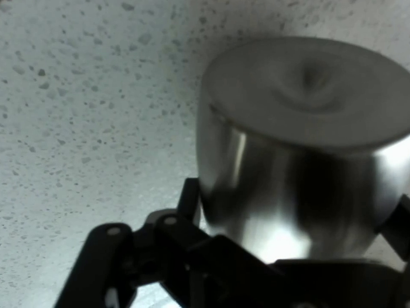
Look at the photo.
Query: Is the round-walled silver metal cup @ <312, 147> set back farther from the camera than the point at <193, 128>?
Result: No.
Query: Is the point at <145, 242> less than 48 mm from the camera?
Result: No.
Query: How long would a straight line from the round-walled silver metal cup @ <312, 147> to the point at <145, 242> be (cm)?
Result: My estimate is 6.6 cm.
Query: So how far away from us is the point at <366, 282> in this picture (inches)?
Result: It's roughly 3.3 in from the lens.
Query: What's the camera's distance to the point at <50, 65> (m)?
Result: 0.143 m, roughly.
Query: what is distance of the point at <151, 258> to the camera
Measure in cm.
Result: I'd say 11.5 cm.
